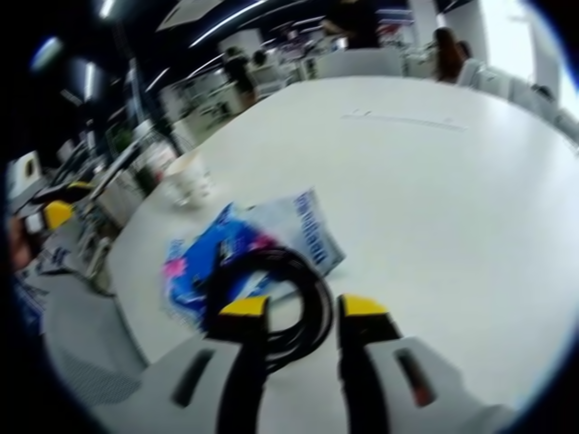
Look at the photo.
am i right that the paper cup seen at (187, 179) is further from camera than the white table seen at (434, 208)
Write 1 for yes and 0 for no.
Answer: 1
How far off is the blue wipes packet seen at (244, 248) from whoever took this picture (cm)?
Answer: 18.1 centimetres
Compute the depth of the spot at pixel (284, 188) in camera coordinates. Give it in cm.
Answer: 27.0 centimetres
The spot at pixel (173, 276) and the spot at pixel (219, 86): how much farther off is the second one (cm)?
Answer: 365.6 centimetres
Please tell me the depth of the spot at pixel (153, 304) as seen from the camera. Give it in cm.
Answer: 18.3 centimetres
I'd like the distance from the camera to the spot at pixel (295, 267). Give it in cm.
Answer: 15.8 centimetres
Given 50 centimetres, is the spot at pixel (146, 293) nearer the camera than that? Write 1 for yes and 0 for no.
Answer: 1
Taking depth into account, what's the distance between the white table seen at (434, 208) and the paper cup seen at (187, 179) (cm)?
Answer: 33.2 centimetres
